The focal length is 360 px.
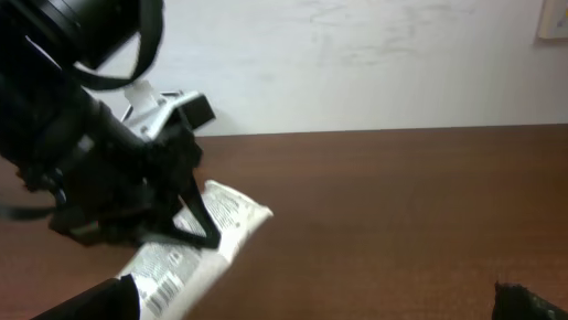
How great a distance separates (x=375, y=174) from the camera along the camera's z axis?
1.589 ft

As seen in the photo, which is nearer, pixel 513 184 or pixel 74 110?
pixel 74 110

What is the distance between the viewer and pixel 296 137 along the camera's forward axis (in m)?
0.619

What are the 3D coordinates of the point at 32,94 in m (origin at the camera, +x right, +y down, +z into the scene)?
(-0.126, -0.033, 0.187)

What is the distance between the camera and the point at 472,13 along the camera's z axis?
524 mm

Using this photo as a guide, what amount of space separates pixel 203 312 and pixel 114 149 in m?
0.166

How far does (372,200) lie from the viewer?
0.430 metres

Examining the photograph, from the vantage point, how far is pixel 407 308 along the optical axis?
28.7 centimetres

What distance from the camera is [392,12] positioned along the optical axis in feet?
1.758

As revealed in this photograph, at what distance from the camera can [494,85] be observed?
571mm

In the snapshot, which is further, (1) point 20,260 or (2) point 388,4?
(2) point 388,4

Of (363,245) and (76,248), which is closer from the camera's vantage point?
(363,245)

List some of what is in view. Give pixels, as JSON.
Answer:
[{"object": "barcode", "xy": [158, 291]}]

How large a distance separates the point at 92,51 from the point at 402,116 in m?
0.514

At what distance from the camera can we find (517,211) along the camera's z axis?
0.386 m

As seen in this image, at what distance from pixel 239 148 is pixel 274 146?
57 millimetres

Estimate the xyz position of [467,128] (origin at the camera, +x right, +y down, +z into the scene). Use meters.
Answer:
(0.317, -0.054, 0.599)

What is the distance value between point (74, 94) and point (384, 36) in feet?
1.536
